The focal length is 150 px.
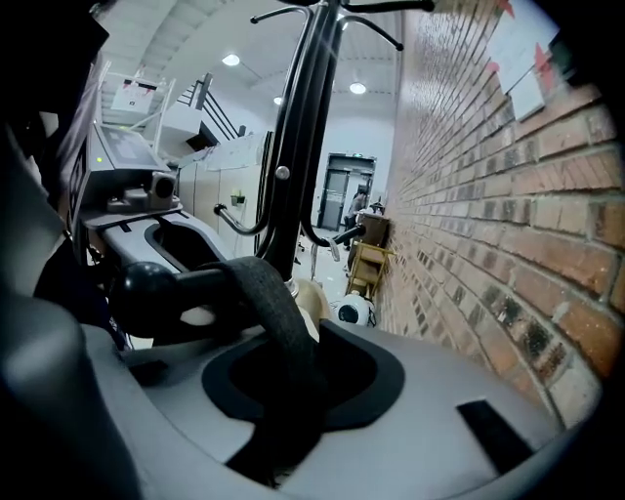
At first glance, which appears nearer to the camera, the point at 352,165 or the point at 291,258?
the point at 291,258

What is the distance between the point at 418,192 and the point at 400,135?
203.6 centimetres

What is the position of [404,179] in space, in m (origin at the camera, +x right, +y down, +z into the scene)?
(0.996, -0.743, 1.324)

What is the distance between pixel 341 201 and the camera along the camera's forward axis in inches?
170.07

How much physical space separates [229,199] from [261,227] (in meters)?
1.81

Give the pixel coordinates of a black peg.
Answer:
[146,290]

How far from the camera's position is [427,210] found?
2.123 ft

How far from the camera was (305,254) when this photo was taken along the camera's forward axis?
2.77 meters

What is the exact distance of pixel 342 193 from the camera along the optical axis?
4.26m

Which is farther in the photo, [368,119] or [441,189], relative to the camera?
[368,119]

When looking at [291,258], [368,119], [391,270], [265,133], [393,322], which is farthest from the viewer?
[368,119]

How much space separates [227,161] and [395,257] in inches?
81.46

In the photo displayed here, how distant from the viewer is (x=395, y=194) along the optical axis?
1.81m

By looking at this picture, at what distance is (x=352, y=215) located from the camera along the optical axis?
2535 millimetres

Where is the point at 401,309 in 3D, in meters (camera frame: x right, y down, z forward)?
(0.466, 0.307, 0.655)

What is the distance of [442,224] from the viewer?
0.46m

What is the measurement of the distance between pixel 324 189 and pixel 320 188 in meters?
0.13

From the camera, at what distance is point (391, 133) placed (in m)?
3.11
